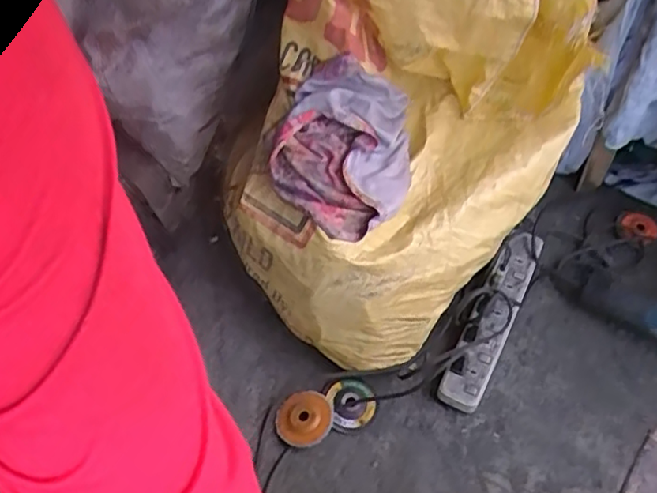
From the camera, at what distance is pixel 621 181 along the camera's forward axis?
125.2 centimetres

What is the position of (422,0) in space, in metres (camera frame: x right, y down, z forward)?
(0.126, -0.332, 0.853)

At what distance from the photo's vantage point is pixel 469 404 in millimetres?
935

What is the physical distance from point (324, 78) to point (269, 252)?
25.7 centimetres

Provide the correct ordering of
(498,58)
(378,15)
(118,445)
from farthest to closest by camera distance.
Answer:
(498,58) > (378,15) > (118,445)

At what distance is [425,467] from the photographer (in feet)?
2.984

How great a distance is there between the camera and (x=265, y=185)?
2.893 feet

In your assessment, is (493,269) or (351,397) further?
(493,269)

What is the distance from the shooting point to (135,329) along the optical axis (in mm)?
240

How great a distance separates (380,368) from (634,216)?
0.569 metres

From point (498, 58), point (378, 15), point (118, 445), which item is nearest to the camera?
point (118, 445)

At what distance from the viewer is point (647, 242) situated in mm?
1142

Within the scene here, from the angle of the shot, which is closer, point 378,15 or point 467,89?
point 378,15

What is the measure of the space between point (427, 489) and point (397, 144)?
496 mm

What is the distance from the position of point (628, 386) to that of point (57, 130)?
954mm

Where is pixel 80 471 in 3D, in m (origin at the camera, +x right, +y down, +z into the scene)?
(-0.090, 0.081, 0.229)

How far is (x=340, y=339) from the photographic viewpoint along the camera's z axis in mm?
925

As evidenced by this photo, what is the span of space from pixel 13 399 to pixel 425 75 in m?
0.964

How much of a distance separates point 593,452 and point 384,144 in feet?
1.786

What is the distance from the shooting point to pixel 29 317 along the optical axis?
20.5 centimetres

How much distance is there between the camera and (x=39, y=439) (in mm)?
221

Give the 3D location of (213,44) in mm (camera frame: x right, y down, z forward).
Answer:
(-186, -326, 1021)

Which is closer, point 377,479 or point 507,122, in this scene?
point 377,479
